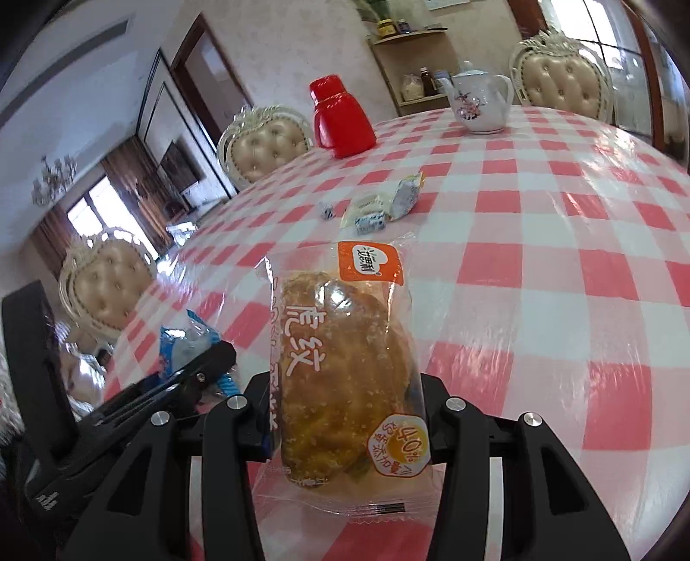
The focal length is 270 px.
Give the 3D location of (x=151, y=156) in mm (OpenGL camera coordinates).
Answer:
(-3628, 2431, -3498)

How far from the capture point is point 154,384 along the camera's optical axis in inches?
6.03

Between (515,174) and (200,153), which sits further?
(200,153)

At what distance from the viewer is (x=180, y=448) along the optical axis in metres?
0.059

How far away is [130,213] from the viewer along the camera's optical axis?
141.18 inches

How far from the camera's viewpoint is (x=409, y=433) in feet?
0.220

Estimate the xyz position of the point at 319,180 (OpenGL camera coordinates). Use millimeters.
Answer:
(-62, 243, -573)

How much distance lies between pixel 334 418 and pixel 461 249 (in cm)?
20.8

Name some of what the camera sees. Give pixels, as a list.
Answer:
- clear-wrapped bread packet (345,380)

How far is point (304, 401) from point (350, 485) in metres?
0.030

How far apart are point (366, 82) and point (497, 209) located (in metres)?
1.221

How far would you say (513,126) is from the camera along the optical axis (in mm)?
440

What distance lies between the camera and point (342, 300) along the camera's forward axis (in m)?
0.094

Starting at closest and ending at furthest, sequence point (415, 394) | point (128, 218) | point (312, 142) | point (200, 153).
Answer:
point (415, 394) < point (312, 142) < point (200, 153) < point (128, 218)

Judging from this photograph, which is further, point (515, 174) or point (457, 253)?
point (515, 174)

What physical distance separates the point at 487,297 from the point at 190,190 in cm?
433.3

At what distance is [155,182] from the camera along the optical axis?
385.0 centimetres

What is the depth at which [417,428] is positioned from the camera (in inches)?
2.68
